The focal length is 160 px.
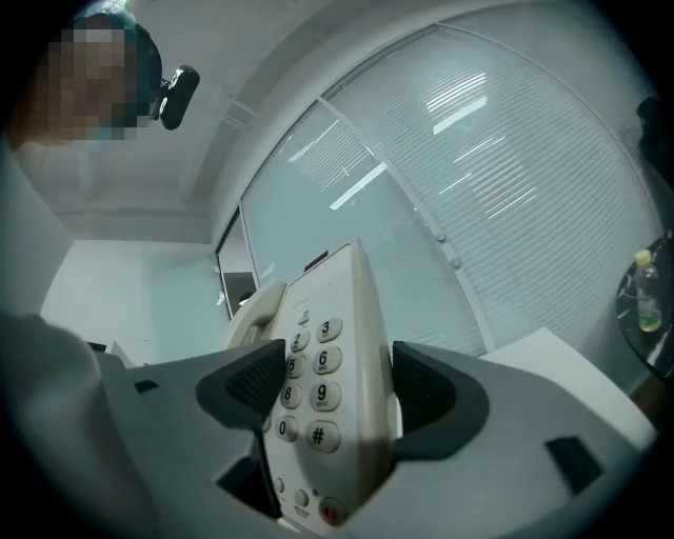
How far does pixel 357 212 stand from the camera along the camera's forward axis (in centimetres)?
65.3

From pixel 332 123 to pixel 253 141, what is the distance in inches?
41.50

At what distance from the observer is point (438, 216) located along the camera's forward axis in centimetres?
47.4

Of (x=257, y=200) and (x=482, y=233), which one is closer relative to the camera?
(x=482, y=233)

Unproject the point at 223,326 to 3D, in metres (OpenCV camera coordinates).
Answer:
(-1.265, 0.670, 1.488)

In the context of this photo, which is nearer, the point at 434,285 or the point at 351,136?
the point at 434,285

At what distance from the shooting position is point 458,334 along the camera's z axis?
0.443m

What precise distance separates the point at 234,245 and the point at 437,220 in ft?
7.231

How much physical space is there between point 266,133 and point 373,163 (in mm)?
1181

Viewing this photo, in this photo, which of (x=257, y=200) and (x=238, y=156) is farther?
(x=238, y=156)

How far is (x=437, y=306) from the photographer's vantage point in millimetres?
488

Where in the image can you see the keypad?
(308,363)

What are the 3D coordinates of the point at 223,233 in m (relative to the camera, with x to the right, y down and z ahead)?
(-1.290, -0.382, 1.563)

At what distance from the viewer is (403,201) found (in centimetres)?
54.4

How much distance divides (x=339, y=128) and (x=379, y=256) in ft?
2.354

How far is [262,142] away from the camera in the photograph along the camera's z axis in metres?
1.117

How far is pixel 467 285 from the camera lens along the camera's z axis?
0.420 meters

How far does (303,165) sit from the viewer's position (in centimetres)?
83.3
